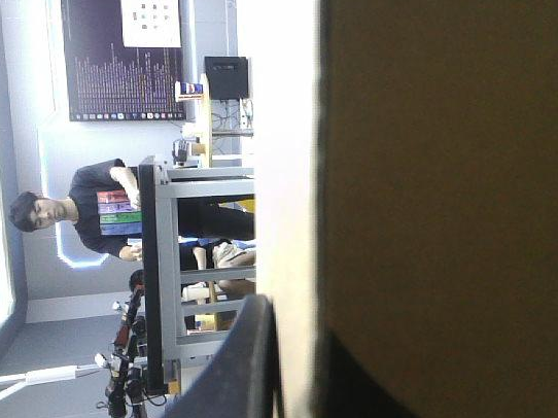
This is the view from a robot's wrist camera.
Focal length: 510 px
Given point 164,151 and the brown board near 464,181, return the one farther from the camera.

point 164,151

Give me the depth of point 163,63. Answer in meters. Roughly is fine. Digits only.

5.4

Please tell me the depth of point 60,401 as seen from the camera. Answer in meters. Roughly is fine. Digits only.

4.2

